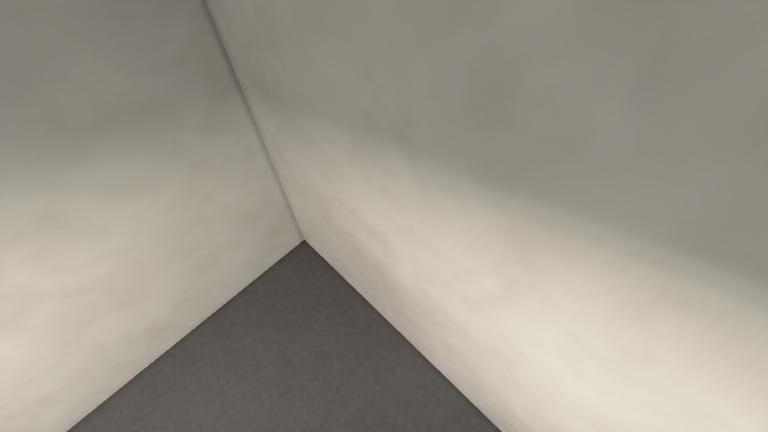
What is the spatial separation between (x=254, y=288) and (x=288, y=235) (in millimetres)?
554

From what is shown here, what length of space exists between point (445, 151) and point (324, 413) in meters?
2.363

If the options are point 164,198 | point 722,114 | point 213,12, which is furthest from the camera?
point 164,198

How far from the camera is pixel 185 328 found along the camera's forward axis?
2.814 metres

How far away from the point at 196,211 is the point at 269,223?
673mm

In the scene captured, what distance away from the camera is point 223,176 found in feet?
7.094

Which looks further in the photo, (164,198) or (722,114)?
(164,198)

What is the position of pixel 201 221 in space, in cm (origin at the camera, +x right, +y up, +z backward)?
(-117.7, -3.5, -225.2)

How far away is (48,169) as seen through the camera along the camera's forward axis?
1460mm

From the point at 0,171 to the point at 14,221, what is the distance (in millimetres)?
254

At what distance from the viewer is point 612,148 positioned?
24.65 inches

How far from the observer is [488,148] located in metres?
0.847

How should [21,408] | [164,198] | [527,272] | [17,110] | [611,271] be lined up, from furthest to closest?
[21,408] > [164,198] > [17,110] > [527,272] > [611,271]

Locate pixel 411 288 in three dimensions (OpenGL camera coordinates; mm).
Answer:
(153, -403, -1943)

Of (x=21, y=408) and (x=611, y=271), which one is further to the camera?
(x=21, y=408)

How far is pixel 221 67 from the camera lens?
5.703 feet

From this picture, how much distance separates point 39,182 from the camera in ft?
4.805

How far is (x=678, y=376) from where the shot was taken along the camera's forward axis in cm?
86.7

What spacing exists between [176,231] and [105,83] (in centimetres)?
97.7

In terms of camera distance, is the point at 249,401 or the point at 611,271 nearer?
the point at 611,271

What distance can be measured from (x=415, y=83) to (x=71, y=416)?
3277 millimetres

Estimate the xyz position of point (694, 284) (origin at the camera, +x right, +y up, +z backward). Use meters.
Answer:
(0.603, -0.133, -0.678)

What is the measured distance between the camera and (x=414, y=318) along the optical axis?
2.288m
